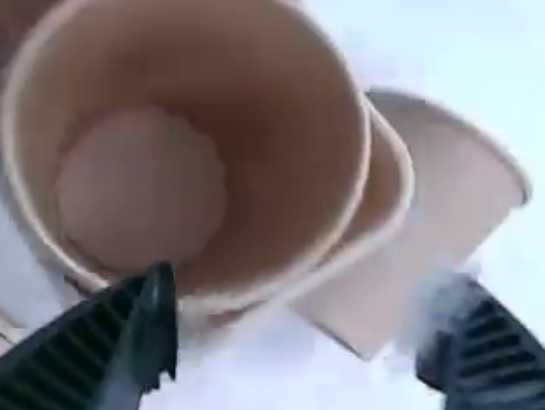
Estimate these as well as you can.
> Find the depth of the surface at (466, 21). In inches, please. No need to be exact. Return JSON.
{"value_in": 14}
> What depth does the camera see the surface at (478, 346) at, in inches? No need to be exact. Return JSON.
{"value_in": 4}
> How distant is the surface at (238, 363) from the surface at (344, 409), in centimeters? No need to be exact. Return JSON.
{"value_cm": 5}
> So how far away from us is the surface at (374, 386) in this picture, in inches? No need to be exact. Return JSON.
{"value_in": 13}
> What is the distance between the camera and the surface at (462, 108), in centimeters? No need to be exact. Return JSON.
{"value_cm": 35}
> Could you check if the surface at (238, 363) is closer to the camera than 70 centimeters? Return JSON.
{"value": true}
